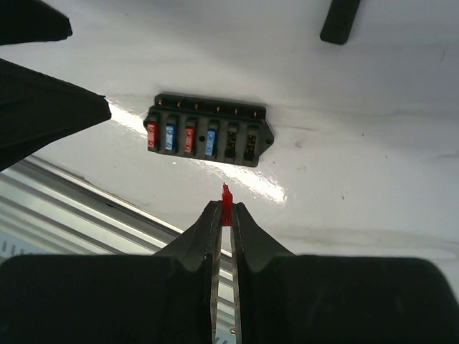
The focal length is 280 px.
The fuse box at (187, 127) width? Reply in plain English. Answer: About 5.1 cm, judging by the image.
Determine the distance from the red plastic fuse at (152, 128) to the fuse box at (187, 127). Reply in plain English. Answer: approx 2.8 cm
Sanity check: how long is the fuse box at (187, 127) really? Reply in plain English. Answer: 10.6 cm end to end.
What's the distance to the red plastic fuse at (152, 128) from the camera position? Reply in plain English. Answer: About 21.7 cm from the camera.
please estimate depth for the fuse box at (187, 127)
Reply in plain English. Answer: Looks like 21.4 cm.
